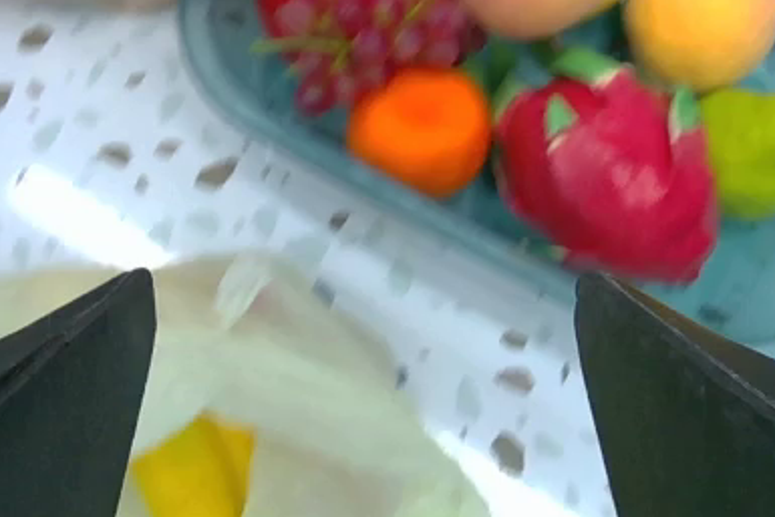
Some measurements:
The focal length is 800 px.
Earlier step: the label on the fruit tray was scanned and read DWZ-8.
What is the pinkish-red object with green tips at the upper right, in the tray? A dragon fruit
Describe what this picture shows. A gripper's two dark fingers are over a white speckled surface, with a teal tray of colourful fruit at the top and a pale, crumpled bag holding something yellow at the lower left.
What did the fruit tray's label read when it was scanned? The tray's label read DWZ-8.
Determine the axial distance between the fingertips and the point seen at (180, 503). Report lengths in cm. 2.4
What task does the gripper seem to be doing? Probably moving fruit between tray and bag
